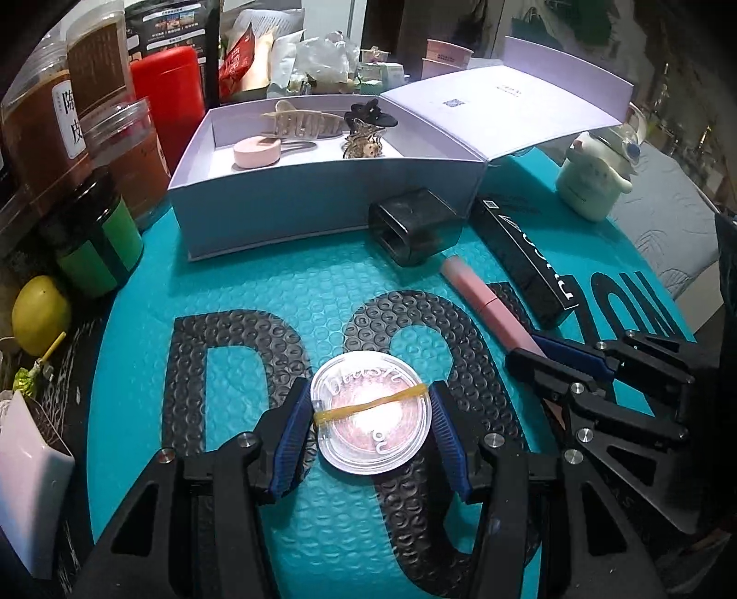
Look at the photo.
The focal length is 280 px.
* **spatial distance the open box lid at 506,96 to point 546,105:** 4.7cm
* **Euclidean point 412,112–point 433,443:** 30.8cm
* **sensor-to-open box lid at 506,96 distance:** 21.9cm
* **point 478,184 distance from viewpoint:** 20.1cm
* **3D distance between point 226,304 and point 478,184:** 20.5cm
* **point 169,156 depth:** 20.5cm
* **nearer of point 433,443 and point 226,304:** Point 433,443
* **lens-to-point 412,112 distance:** 25.0cm
